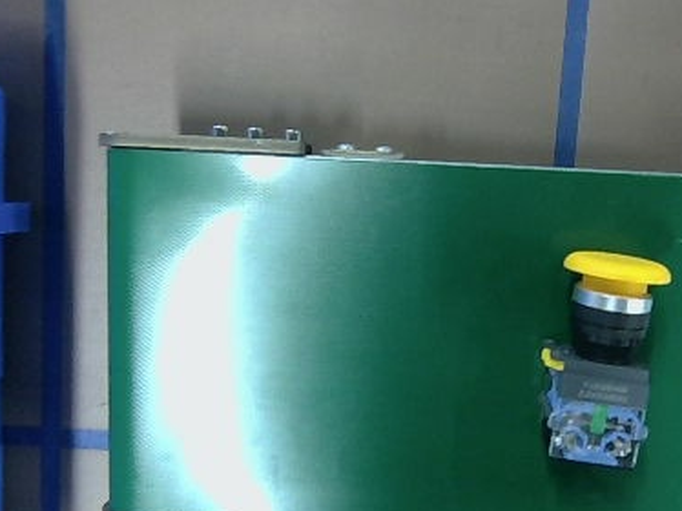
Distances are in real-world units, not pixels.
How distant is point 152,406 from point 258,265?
7.2 centimetres

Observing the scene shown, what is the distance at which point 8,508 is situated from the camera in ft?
1.417

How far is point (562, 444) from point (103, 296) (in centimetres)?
23.0

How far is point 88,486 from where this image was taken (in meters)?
0.427

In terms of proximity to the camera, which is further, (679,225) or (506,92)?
(506,92)

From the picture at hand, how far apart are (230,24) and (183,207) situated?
0.350 ft

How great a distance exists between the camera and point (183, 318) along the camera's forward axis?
0.344 metres

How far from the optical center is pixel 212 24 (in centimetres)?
40.1

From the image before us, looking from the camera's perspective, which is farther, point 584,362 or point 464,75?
point 464,75

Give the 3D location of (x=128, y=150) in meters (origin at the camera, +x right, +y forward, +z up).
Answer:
(-0.082, 0.339, 0.040)

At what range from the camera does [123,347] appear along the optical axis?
1.140ft

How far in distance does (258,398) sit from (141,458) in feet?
0.177

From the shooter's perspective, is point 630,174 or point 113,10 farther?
point 113,10

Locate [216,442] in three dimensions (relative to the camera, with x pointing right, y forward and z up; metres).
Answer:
(-0.050, 0.347, -0.076)

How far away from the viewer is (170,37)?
1.324ft

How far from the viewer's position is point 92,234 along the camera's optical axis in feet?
1.362

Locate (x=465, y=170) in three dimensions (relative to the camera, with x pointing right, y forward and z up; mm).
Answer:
(49, 328, 33)

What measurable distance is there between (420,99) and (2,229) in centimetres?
19.4

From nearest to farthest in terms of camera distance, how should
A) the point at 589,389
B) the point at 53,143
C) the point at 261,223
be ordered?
the point at 589,389
the point at 261,223
the point at 53,143

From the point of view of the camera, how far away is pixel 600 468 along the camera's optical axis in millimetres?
332

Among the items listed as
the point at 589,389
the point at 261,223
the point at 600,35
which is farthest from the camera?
the point at 600,35

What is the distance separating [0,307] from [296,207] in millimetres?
168

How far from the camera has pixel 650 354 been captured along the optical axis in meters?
0.328
